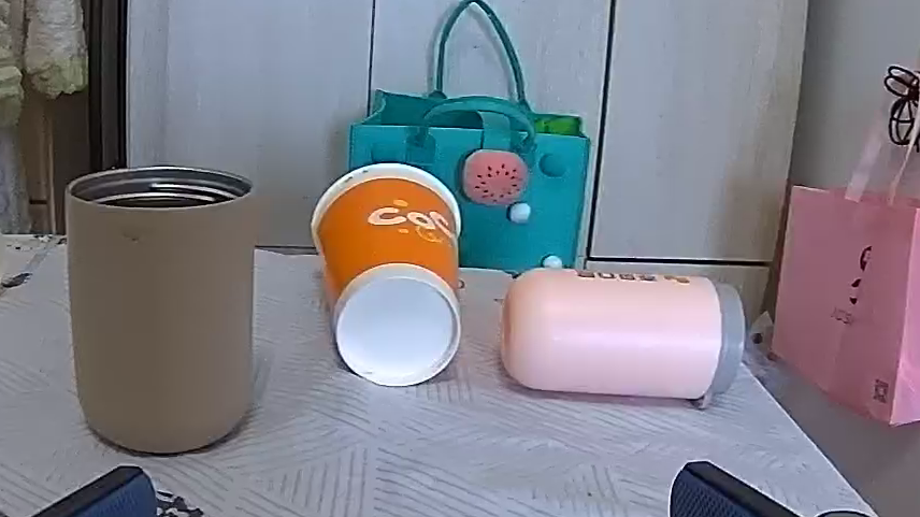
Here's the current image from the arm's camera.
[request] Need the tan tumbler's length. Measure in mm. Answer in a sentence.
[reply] It comes to about 118 mm.
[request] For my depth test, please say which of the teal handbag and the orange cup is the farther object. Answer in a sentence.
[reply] The teal handbag sits farther back.
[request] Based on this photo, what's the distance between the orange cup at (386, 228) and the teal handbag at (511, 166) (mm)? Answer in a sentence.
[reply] The distance is about 565 mm.
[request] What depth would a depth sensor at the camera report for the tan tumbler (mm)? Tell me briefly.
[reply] 273 mm or so.
